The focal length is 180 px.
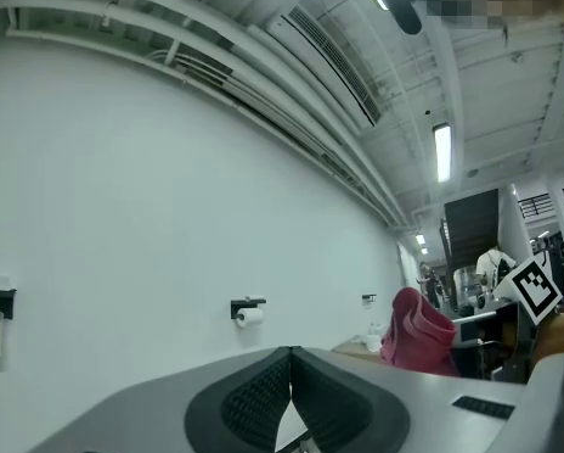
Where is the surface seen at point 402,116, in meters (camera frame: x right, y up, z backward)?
(1.353, 1.313, -1.755)

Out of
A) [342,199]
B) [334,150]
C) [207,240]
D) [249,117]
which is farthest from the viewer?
[342,199]

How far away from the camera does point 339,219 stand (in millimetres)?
2120

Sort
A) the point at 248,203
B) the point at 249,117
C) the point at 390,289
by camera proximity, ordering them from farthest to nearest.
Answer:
the point at 390,289 > the point at 249,117 > the point at 248,203

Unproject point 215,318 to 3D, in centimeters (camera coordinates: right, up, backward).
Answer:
(-32.8, -43.8, -79.6)

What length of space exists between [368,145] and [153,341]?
2819 millimetres

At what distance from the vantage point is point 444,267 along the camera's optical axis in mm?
3749

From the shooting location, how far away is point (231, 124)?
4.421 ft

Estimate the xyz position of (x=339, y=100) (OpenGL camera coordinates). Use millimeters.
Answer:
(495, 1138, -1469)

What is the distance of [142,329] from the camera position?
567 mm

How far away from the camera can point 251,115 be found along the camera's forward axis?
4.580 ft

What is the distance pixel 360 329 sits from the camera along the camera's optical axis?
171.5cm

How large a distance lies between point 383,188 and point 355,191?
1.355 feet

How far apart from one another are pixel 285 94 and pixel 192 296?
4.956 feet

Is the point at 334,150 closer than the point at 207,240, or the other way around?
the point at 207,240

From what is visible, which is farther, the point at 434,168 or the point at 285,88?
the point at 434,168

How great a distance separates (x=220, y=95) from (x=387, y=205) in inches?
114.11

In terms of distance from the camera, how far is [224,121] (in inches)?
51.30

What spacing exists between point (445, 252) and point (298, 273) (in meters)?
4.55

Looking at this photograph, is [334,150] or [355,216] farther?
[355,216]

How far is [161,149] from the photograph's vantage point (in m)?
0.89

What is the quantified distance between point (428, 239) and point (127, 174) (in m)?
5.68

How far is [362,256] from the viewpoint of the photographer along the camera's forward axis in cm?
231.1
